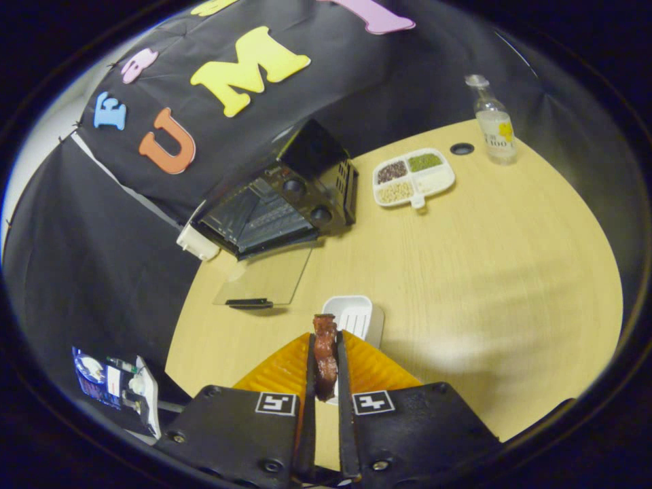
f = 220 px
1. For this image, determine the depth of the small white dish at (x=354, y=315).
10.4 inches.
2. For the spot at pixel (x=197, y=339) and the spot at pixel (x=460, y=142), whose distance to the camera is larger?
The spot at pixel (x=197, y=339).
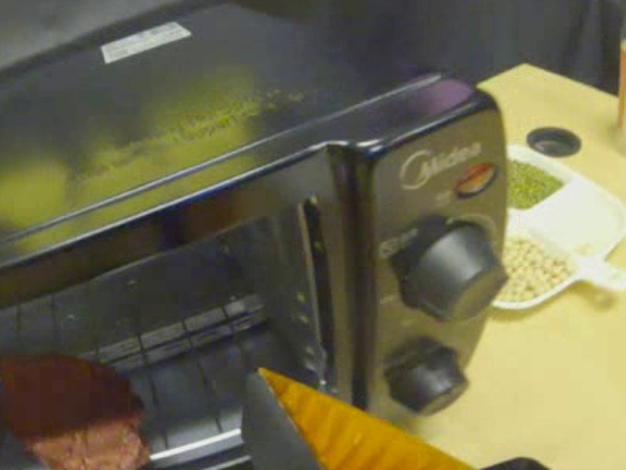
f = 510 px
3. For this image, determine the depth of the spot at pixel (x=183, y=445).
8.4 inches.
4. For the toaster oven at (x=115, y=242) and the food at (x=74, y=417), whose distance to the camera is larger?
The food.
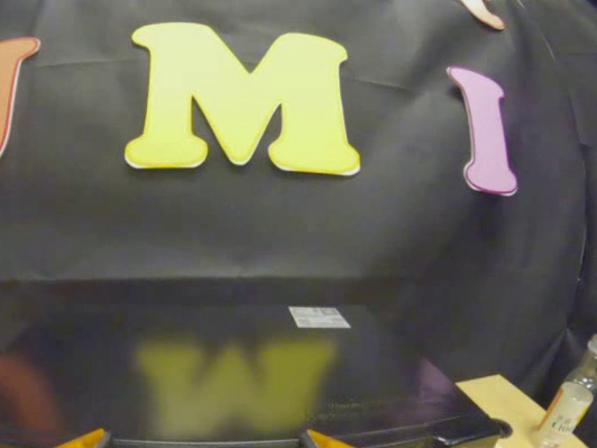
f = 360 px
5. For this image, determine the depth of the toaster oven at (x=211, y=385).
7.2 inches.
6. For the spot at pixel (x=167, y=408) and the spot at pixel (x=147, y=110), whose distance to the camera is larger?
The spot at pixel (x=147, y=110).
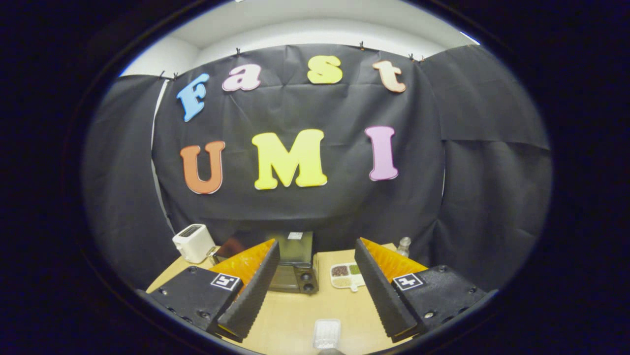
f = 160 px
7. For this image, determine the depth of the white divided dish at (x=347, y=276).
19.4 inches.
8. For the white pop-up toaster at (x=194, y=242) and the dark toaster oven at (x=295, y=266), whose distance to the camera is larger?
The white pop-up toaster.
